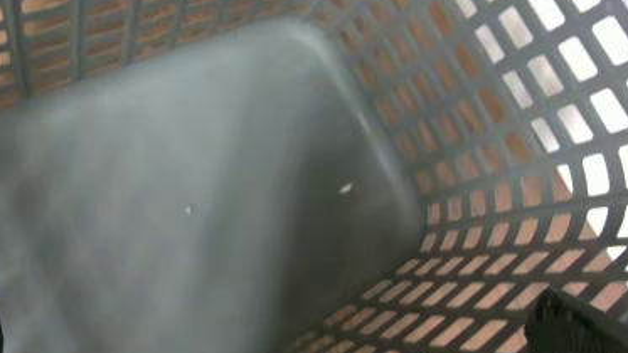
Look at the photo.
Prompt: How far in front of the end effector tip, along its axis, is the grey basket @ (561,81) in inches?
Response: The forward offset of the grey basket @ (561,81) from the gripper's fingertips along the gripper's axis is 9.3 inches.

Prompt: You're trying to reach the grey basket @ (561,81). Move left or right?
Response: For alignment with the grey basket @ (561,81), the direction of travel is right.

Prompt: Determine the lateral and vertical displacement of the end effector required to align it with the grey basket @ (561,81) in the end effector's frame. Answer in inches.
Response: The in-plane displacement from the gripper axis to the grey basket @ (561,81) amounts to 7.1 inches to the right and 1.8 inches down.

